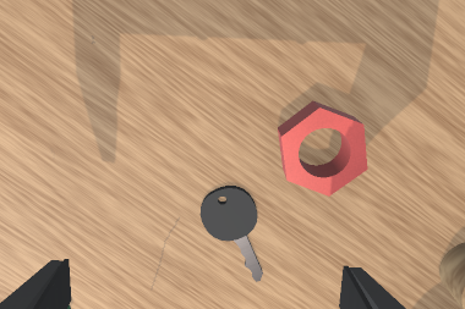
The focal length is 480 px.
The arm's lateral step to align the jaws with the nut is 0.053m to the right.
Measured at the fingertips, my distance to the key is 0.061m.
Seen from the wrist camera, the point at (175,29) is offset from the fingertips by 0.013m to the left.
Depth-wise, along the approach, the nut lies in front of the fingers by 0.050m.
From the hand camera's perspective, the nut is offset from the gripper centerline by 0.024m up.
